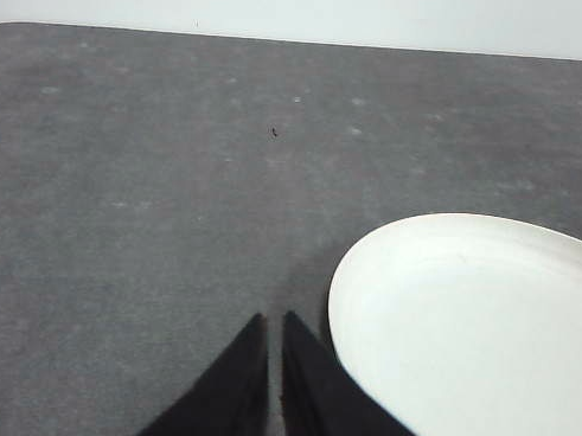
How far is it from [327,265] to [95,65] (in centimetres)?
38.2

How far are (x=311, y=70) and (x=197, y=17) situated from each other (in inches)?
6.88

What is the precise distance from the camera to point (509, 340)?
299mm

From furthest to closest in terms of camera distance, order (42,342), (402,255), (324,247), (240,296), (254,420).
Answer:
(324,247) > (402,255) > (240,296) > (42,342) > (254,420)

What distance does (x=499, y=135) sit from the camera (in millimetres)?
527

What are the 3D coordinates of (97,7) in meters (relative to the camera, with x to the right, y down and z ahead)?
(-0.241, -0.263, 0.660)

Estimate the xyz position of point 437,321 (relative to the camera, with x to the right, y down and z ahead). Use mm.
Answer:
(82, 58, 306)

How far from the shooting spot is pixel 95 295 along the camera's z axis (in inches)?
11.49

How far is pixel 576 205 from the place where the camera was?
0.430 metres

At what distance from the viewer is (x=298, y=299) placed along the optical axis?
30.8cm

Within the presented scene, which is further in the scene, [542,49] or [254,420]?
[542,49]

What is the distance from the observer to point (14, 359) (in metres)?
0.252

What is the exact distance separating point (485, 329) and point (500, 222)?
0.259ft

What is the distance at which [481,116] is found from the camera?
56.4 centimetres

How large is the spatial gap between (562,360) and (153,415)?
0.685 feet

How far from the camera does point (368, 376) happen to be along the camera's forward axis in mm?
265

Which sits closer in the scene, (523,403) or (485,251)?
(523,403)

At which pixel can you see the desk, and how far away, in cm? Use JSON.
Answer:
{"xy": [100, 223], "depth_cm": 34.4}
